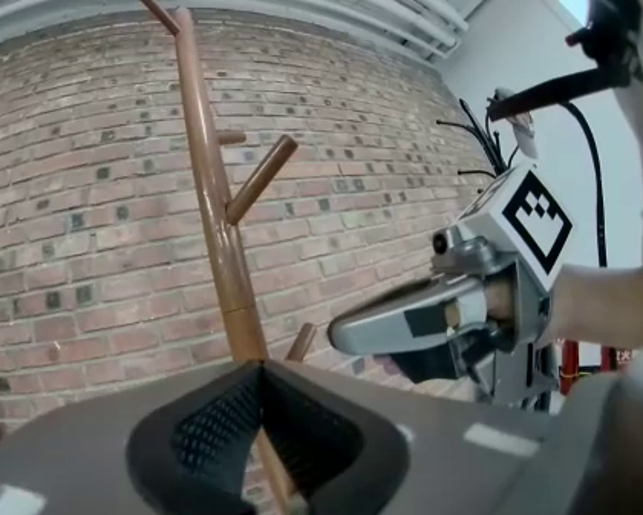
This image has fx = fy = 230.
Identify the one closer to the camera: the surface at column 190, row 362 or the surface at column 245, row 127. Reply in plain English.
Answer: The surface at column 190, row 362 and the surface at column 245, row 127 differ in depth, and the closer of them is the surface at column 190, row 362.
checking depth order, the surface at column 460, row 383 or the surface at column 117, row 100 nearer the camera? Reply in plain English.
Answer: Between the surface at column 460, row 383 and the surface at column 117, row 100, the one closer to the camera is the surface at column 117, row 100.
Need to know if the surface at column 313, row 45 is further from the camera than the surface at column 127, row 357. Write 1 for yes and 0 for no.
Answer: 1
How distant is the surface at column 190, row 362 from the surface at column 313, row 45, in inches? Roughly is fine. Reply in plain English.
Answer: Between the surface at column 313, row 45 and the surface at column 190, row 362, the distance is 55 inches.
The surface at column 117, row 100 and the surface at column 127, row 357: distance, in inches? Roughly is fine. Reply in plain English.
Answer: The distance of the surface at column 117, row 100 from the surface at column 127, row 357 is about 28 inches.
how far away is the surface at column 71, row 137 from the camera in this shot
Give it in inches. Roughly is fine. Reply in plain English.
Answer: The distance between the lens and the surface at column 71, row 137 is 13 inches.
